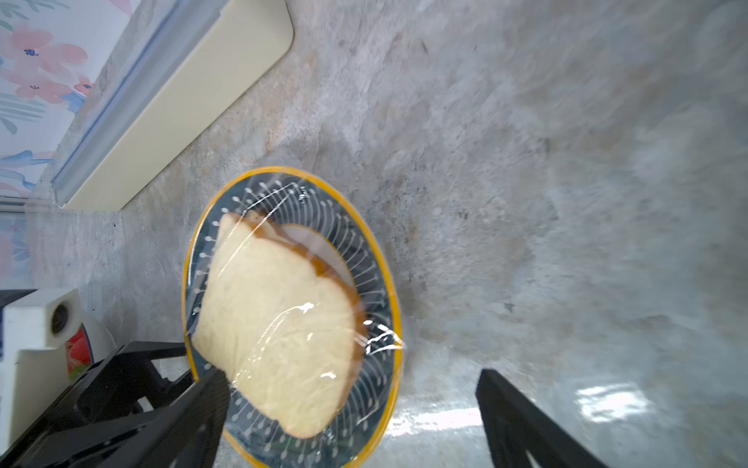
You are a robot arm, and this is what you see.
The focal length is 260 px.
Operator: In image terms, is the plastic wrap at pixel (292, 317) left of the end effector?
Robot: Yes.
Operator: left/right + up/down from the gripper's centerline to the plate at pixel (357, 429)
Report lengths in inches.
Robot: Correction is 0.0 inches to the left and 2.7 inches down.
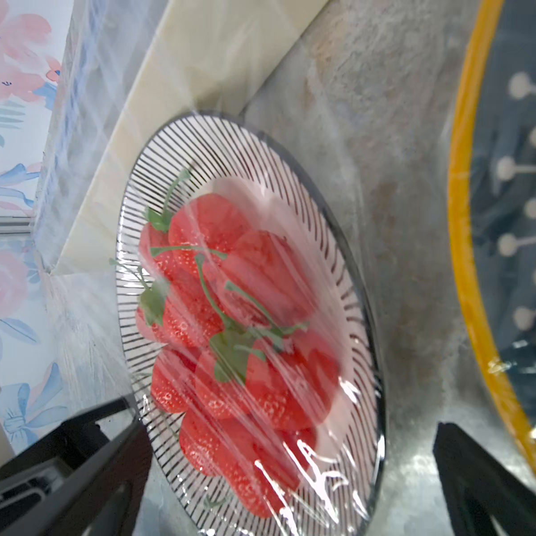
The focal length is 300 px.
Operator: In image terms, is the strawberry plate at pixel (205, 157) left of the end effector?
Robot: Yes.
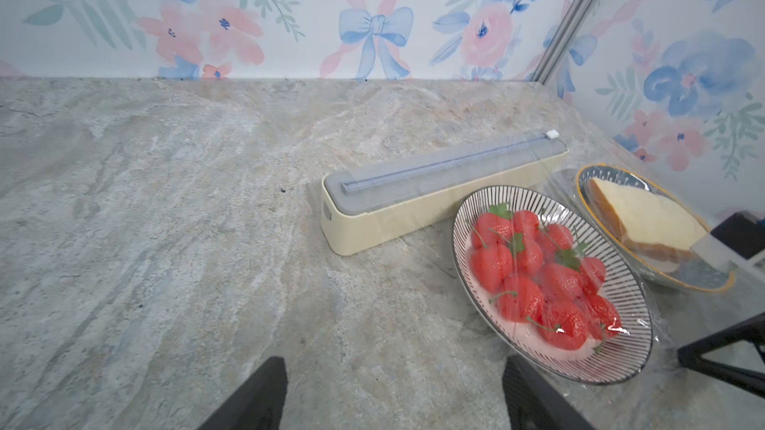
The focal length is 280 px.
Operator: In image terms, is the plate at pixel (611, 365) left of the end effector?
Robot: No.
